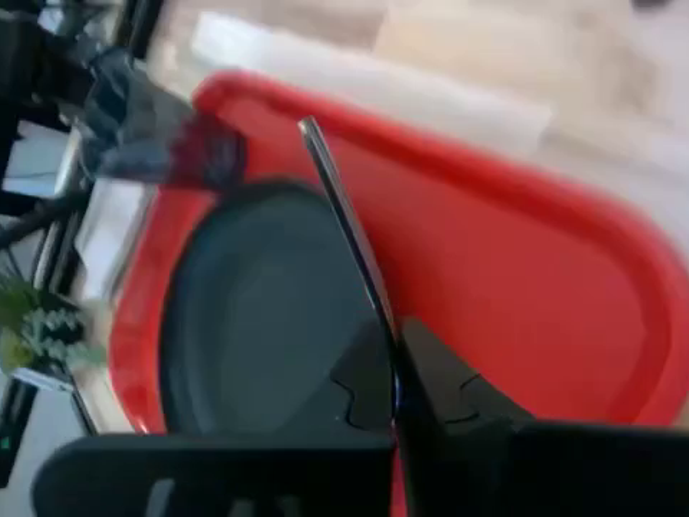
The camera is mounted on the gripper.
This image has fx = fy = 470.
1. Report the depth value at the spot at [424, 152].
The depth is 11.5 inches.
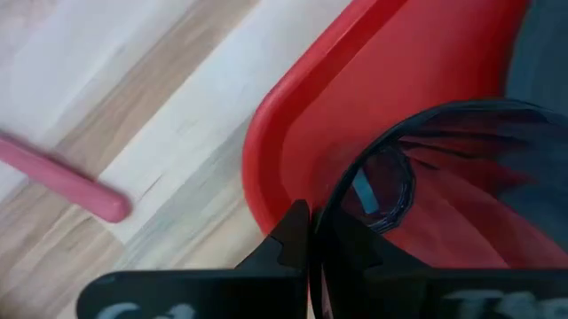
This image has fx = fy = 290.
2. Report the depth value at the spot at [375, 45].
The depth is 7.1 inches.
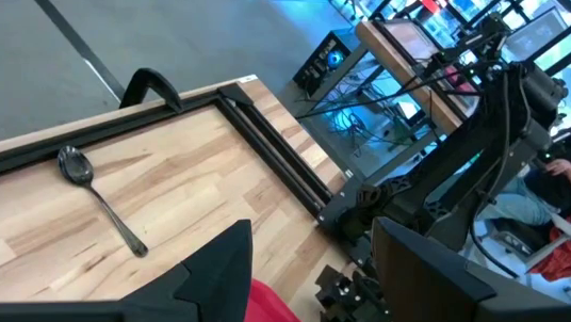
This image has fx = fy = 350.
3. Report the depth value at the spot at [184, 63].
The depth is 84.3 inches.
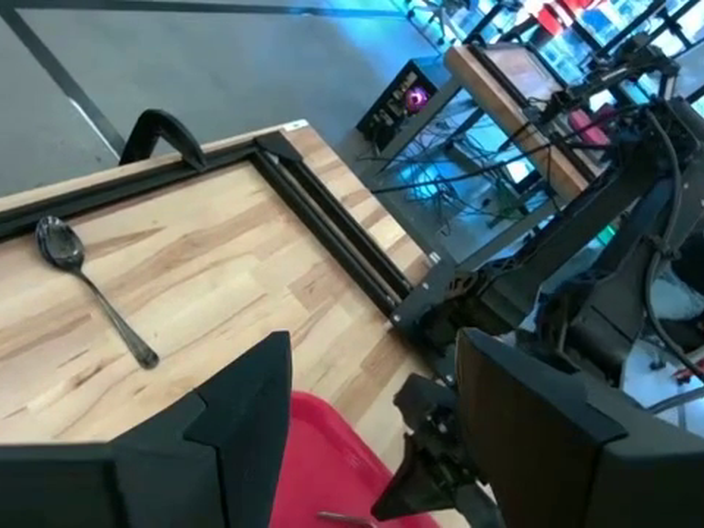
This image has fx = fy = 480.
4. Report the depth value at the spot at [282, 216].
The depth is 26.2 inches.
